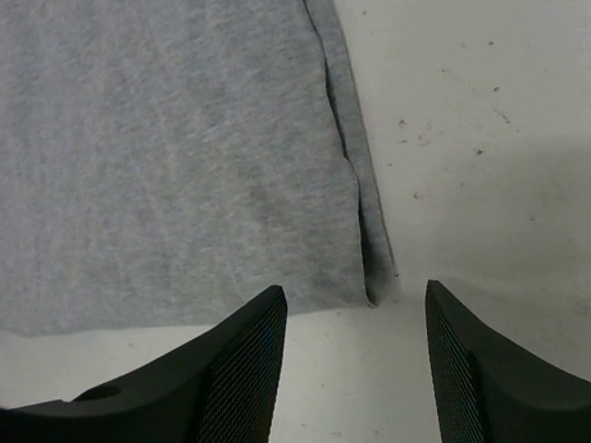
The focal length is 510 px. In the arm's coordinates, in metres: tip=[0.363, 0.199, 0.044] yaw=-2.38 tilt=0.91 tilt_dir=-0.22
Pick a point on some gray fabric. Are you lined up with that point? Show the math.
Gray fabric: at (166, 163)
Going straight down, the gripper lands at: (398, 277)
Offset right in the picture ≈ -0.122 m
Offset up in the picture ≈ 0.037 m
Picture right, in the arm's axes = (cos(yaw), sin(yaw)) = (cos(-2.38), sin(-2.38)) = (-0.724, -0.690)
Picture up, in the arm's axes = (-sin(yaw), cos(yaw)) = (0.690, -0.724)
Move = offset right · picture right + offset up · picture up = -0.122 · (-0.724, -0.690) + 0.037 · (0.690, -0.724) = (0.114, 0.057) m
Target = tip + move = (0.363, 0.199) + (0.114, 0.057) = (0.477, 0.256) m
Length of the move = √(0.114² + 0.057²) = 0.127 m
Lined up (within 0.02 m)? 0.127 ≥ 0.02, so no
